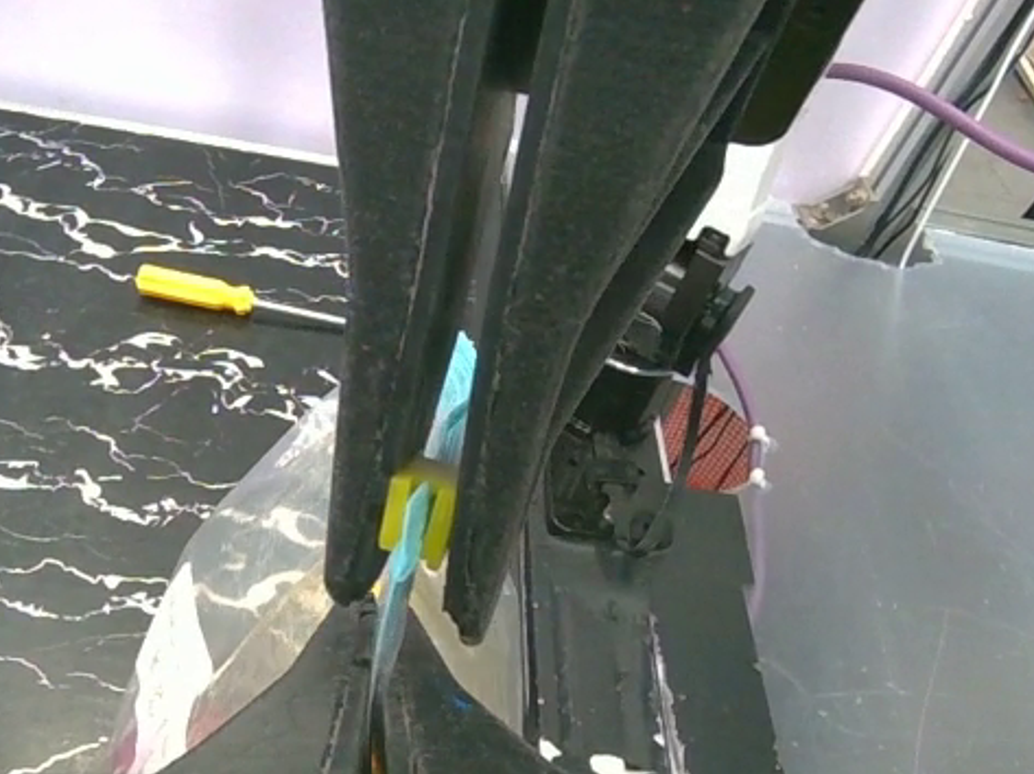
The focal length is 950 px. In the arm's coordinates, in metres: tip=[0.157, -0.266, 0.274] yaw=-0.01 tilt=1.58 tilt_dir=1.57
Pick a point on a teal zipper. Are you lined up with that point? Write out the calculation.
Teal zipper: at (409, 576)
Spot straight below the gripper: (374, 620)
Offset right in the image ≈ -0.002 m
Offset up in the image ≈ -0.019 m (measured parallel to the ground, though from here the point appears above the landing spot)
Image right, in the arm's axes = (cos(yaw), sin(yaw)) = (cos(-0.01), sin(-0.01)) = (1.000, -0.010)
Image up, in the arm's axes = (-sin(yaw), cos(yaw)) = (0.010, 1.000)
Move = offset right × image right + offset up × image up = -0.002 × (1.000, -0.010) + (-0.019) × (0.010, 1.000) = (-0.002, -0.019) m
Target = tip + move = (0.157, -0.266) + (-0.002, -0.019) = (0.155, -0.285) m
Length of the move = √((-0.002)² + (-0.019)²) = 0.019 m
Lined up (within 0.02 m)? 0.019 < 0.02, so yes
